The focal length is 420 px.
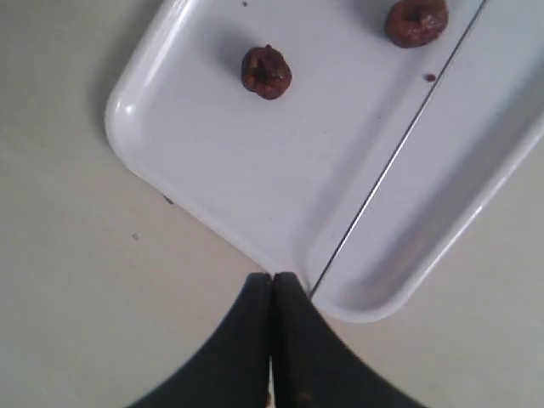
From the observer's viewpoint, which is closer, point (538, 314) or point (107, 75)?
point (538, 314)

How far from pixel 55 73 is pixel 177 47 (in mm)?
81

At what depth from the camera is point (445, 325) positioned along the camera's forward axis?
0.743ft

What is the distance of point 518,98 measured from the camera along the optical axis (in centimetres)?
20.5

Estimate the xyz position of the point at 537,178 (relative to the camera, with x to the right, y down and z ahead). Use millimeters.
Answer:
(132, -4, 209)

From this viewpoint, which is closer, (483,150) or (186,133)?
(483,150)

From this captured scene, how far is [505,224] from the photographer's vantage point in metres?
0.215

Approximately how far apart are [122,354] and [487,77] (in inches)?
10.34

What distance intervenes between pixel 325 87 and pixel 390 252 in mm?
94

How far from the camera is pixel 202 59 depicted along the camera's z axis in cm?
23.6

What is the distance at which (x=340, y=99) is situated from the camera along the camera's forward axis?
0.733ft

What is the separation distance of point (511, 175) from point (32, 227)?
281mm

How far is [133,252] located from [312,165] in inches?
4.81

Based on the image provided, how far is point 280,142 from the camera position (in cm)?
23.2

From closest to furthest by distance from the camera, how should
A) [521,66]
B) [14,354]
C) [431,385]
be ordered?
[521,66], [431,385], [14,354]

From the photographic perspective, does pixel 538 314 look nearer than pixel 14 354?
Yes

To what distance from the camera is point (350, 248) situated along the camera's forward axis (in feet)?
0.751

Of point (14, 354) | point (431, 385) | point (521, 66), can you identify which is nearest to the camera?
point (521, 66)

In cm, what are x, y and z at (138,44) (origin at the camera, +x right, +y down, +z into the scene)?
(-7.4, -8.0, 23.7)

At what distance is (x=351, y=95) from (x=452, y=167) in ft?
0.208

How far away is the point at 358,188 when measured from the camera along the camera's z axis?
0.226m

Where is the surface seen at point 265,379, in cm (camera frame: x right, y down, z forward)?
(-0.1, 3.1, 6.9)

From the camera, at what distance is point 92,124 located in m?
0.254
